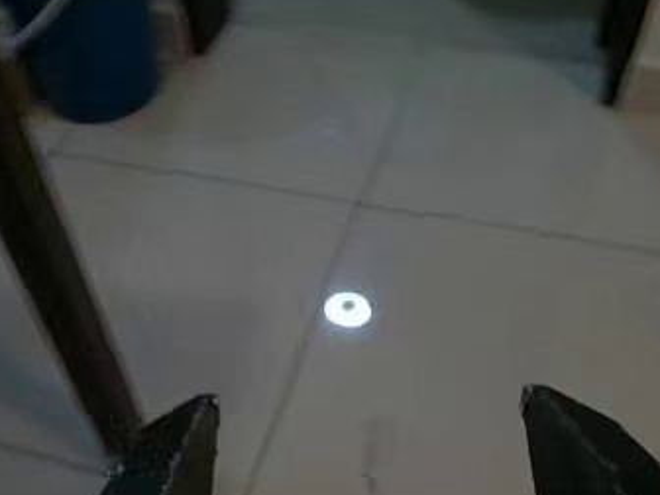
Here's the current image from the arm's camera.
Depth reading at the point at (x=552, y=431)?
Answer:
About 9.9 cm from the camera.
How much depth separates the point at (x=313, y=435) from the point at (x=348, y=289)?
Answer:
The gap is 15.5 cm.
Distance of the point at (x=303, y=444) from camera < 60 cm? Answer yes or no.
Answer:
No
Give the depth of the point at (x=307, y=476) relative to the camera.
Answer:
89.4 cm or so.
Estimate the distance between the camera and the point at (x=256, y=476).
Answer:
89.5 cm or so.
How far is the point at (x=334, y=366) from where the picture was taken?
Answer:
99.6 cm, roughly.
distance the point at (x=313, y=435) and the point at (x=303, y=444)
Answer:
About 1.7 cm, straight-line.
